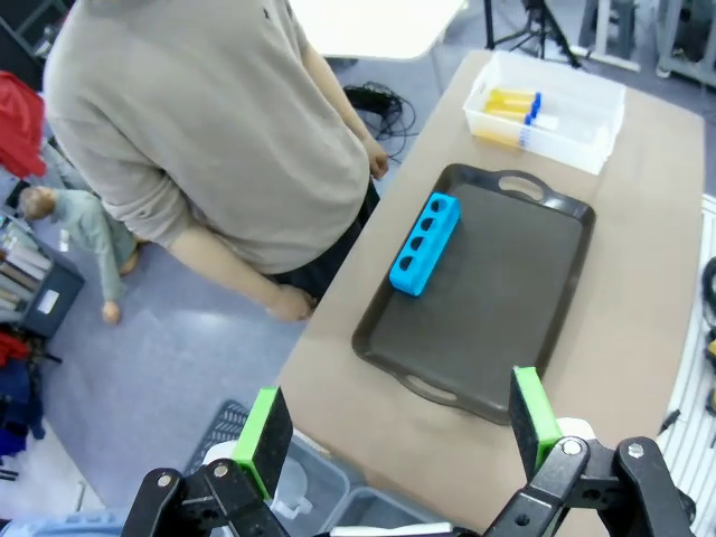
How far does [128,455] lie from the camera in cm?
168.5

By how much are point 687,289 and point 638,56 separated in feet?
7.01

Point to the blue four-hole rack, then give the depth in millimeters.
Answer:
(425, 242), 635 millimeters

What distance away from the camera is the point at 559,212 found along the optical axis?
2.112 ft

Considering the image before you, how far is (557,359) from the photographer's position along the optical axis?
55.3 cm

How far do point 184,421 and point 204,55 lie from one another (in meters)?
1.69

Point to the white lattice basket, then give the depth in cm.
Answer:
(548, 147), 66.5 cm

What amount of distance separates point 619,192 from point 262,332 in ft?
5.00

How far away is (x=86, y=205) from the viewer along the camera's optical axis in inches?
71.28

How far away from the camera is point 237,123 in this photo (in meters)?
0.52

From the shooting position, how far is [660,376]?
19.28 inches

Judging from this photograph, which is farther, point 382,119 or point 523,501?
point 382,119

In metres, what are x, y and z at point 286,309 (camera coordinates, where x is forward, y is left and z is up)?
(0.827, 0.153, -0.071)

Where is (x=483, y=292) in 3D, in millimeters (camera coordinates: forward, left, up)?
(625, -194, -28)

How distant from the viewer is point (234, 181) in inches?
22.83

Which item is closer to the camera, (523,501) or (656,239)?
(523,501)

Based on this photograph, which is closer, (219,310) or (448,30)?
(219,310)

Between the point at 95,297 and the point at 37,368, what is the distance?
0.74 metres

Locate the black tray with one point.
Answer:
(503, 303)

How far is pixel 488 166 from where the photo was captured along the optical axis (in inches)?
28.54
